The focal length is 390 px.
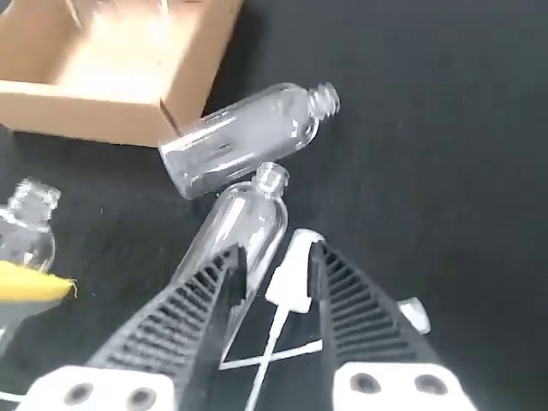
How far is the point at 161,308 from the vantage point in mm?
103

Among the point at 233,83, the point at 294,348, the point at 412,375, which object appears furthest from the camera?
the point at 233,83

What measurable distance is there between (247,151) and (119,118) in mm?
84

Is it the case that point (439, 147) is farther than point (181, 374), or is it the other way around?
point (439, 147)

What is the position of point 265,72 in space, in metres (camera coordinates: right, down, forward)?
(-0.012, -0.098, 0.283)

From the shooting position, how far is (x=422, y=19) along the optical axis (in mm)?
286

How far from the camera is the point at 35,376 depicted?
214mm

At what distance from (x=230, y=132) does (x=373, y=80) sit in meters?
0.110

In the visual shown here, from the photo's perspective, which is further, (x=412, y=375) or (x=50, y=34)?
(x=50, y=34)

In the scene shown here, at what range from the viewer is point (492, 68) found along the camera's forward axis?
0.259 m

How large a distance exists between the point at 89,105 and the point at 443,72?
0.754ft

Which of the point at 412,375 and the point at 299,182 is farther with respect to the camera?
the point at 299,182

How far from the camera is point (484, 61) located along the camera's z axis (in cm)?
26.2

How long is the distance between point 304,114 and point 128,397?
186mm

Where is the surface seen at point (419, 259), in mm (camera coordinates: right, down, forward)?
(76, 29, 212)

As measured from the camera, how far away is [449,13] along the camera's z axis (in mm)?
285

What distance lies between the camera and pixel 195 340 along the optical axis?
0.094 metres

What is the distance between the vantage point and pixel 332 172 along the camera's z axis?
0.241m

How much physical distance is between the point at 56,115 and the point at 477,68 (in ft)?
0.927

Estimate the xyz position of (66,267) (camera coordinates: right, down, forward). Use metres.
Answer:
(-0.132, 0.038, 0.238)

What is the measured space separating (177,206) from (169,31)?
16.1cm

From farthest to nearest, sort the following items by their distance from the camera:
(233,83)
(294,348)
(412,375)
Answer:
(233,83) > (294,348) > (412,375)

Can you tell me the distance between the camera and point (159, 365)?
0.280 ft
